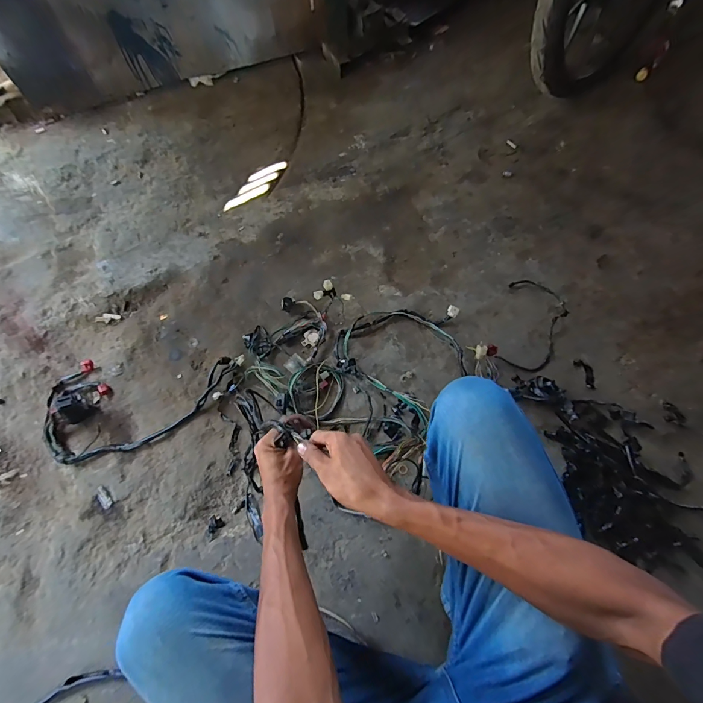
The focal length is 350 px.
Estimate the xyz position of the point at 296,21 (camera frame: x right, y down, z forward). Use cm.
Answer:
(-21.0, -125.5, 133.1)

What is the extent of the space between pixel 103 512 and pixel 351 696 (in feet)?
2.103

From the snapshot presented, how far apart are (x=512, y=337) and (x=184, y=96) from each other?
57.81 inches

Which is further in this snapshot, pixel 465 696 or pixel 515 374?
pixel 515 374

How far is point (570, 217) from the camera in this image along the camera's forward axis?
3.335 feet

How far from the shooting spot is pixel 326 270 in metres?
1.005

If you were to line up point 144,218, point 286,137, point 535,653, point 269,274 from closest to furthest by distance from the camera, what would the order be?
point 535,653 < point 269,274 < point 144,218 < point 286,137

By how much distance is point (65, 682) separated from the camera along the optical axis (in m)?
0.626

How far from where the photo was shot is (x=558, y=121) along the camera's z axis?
1173mm

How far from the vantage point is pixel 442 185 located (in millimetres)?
1132

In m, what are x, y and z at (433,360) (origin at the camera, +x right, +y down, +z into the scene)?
(0.204, 0.023, 0.873)

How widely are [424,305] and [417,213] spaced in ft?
1.118

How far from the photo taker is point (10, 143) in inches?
48.55

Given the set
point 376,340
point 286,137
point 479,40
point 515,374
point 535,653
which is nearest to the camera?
point 535,653

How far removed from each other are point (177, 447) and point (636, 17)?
1.849m

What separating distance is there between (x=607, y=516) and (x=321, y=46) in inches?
71.85

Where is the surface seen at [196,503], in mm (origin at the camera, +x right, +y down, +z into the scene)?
(-340, 334, 767)

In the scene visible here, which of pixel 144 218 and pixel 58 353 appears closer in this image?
pixel 58 353

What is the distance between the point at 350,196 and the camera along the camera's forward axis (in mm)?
1124

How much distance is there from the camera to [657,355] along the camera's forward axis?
2.789 feet

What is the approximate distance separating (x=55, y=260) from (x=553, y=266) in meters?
1.488

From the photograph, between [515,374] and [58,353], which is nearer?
[515,374]

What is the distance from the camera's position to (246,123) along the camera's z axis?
1.279 meters
